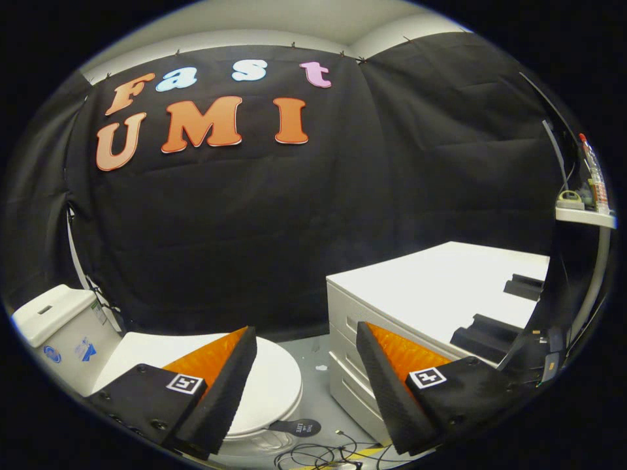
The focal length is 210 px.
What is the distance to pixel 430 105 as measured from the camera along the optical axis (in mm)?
882

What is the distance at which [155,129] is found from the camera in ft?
2.384

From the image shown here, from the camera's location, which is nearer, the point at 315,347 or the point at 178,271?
the point at 178,271

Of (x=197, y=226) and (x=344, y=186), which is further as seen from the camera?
(x=344, y=186)

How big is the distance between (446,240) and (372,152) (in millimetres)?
716

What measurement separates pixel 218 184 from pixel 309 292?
0.820 meters

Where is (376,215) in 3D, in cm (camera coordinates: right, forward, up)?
(36.9, 121.2, 13.1)

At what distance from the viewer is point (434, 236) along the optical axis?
1.083m

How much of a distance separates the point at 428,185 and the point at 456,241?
380mm

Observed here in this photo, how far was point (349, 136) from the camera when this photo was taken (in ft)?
3.600

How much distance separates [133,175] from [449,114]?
170.6cm

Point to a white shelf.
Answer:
[583, 215]

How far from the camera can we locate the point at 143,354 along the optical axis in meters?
0.320

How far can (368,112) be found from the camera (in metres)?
1.122

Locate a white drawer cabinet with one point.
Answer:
(436, 287)

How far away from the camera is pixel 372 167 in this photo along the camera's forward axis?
3.813 ft

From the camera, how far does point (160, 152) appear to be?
771 millimetres

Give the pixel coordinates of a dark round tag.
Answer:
(299, 427)

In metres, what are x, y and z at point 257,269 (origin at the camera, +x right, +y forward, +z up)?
(-0.286, 1.058, -0.204)

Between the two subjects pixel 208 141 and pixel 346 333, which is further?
pixel 208 141
